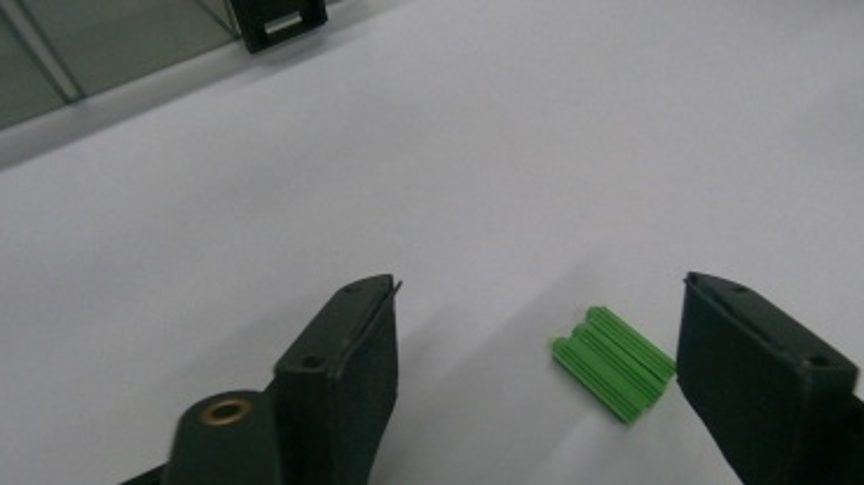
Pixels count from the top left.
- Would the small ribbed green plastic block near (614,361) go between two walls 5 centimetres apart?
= Yes
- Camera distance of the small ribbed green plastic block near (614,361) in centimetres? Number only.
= 12.5
